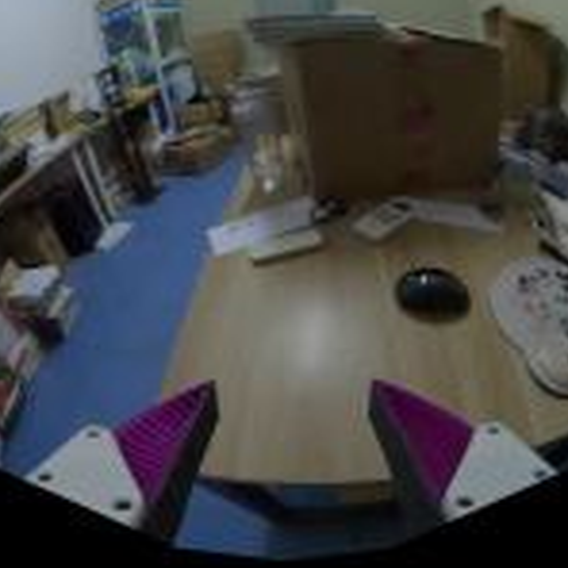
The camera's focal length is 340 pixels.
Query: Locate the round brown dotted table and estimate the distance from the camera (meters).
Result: Can't see any round brown dotted table.
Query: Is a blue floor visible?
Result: Yep.
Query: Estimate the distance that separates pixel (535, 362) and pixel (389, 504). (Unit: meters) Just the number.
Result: 0.733
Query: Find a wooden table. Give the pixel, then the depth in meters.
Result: (297, 347), 0.407 m
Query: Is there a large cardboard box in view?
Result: Yep.
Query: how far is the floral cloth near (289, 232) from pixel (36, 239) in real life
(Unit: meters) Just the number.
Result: Can't see any floral cloth.
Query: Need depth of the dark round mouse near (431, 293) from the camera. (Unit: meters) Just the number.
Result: 0.397
